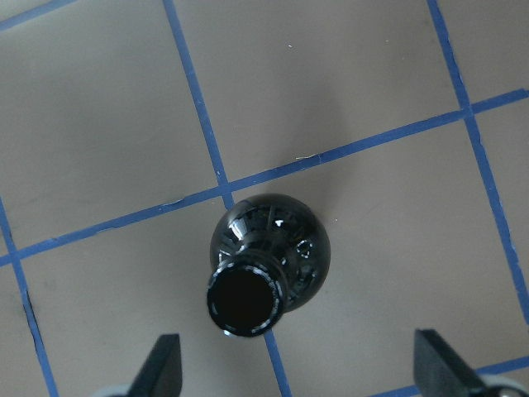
If we only count the gripper's forward direction, how far is the bottle near (270, 247) from the fingertips? Use a full sentence. Projected onto the approach axis, the distance from the fingertips to the bottle near (270, 247) comes to 4.1 centimetres.
Do you need to move left to be aligned with the bottle near (270, 247)? Reply YES or NO. YES
Up or down relative to the camera picture to get the arm pointing at the bottle near (270, 247)? Use a full sentence. For pointing at the bottle near (270, 247), the required shift in the wrist image is up.
